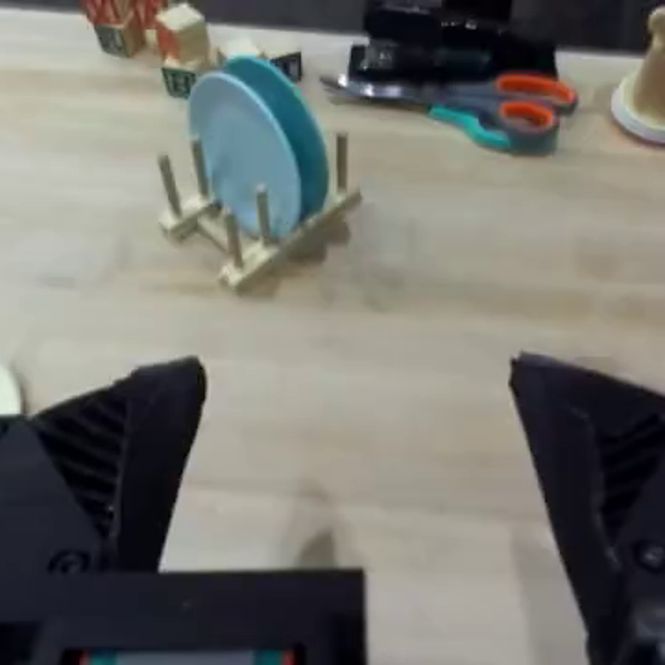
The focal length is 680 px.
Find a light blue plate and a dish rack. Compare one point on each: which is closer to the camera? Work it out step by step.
Light blue plate: pixel (253, 71), depth ≈ 41.9 cm
Dish rack: pixel (257, 252), depth ≈ 46.7 cm
Depths: 41.9 < 46.7
Answer: light blue plate
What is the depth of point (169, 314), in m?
0.456
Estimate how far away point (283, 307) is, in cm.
46.2
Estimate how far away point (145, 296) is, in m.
0.465
